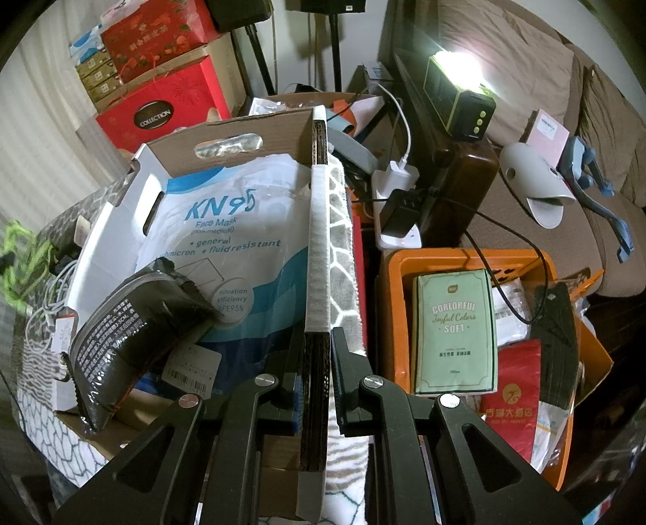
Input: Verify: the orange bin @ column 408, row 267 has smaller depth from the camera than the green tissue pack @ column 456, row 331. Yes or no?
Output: no
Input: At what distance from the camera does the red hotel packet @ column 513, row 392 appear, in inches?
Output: approximately 7.3 inches
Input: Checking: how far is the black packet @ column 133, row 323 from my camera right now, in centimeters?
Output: approximately 10.0 centimeters
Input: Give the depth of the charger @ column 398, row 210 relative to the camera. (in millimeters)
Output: approximately 339 millimeters
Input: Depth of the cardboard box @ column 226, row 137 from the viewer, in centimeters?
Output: approximately 19.3 centimeters
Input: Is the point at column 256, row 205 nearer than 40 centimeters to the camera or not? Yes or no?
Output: yes
